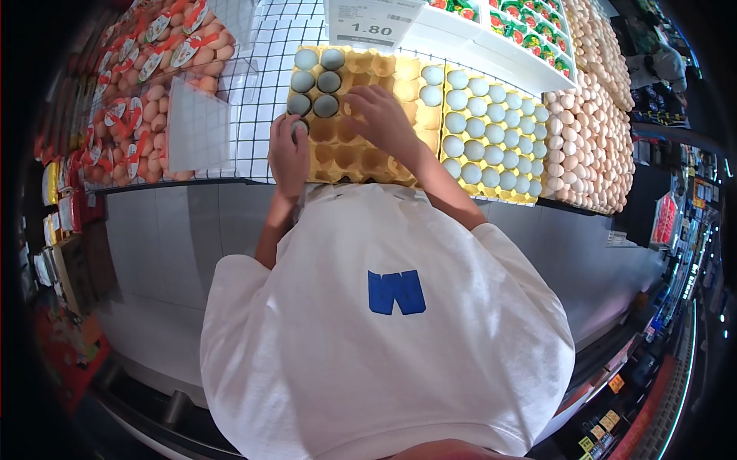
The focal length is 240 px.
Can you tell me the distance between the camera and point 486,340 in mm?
174

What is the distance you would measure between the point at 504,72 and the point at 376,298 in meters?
0.62

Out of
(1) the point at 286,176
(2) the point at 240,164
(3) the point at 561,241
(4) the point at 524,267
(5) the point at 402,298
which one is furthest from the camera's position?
(3) the point at 561,241

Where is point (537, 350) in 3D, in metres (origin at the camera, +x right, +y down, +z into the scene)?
(0.141, 0.103, 0.156)

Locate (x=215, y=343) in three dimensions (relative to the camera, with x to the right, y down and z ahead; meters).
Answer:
(-0.165, 0.110, 0.175)

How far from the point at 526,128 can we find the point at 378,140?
14.99 inches

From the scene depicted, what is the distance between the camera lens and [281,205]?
1.201ft

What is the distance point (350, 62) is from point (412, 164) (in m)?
0.26

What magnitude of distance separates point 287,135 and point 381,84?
0.21m

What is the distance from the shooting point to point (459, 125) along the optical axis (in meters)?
0.41

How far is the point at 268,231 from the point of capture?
36.9 centimetres

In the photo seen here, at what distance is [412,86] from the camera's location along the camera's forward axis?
394 millimetres

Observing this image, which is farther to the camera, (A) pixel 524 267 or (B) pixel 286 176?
(B) pixel 286 176

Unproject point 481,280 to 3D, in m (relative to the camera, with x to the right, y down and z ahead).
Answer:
(0.105, 0.047, 0.222)

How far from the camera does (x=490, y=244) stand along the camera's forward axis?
32.2 cm

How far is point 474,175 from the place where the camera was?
0.43 m

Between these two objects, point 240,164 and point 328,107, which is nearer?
point 328,107

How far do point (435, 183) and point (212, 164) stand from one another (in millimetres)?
464

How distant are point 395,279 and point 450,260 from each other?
6.3 cm

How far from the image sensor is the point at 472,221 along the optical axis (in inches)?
14.09

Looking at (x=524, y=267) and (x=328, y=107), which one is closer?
(x=524, y=267)

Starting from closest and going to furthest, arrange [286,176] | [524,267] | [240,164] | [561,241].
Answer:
1. [524,267]
2. [286,176]
3. [240,164]
4. [561,241]

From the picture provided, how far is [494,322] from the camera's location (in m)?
0.19
